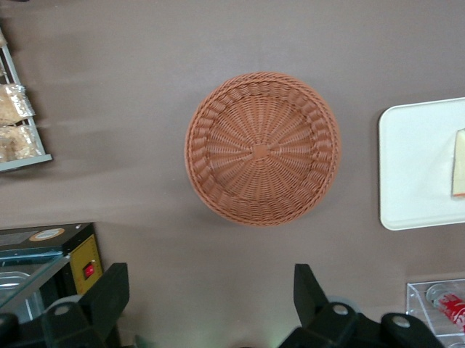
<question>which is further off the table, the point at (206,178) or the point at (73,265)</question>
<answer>the point at (73,265)</answer>
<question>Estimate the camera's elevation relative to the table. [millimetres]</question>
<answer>585 mm</answer>
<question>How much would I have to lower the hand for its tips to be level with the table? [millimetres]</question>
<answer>436 mm</answer>
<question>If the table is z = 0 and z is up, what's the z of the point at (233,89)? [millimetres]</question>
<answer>51 mm</answer>
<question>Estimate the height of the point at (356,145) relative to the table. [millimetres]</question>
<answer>0 mm</answer>
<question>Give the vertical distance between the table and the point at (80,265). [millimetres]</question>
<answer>66 mm</answer>
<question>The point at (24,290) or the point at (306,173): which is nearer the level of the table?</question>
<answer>the point at (306,173)</answer>
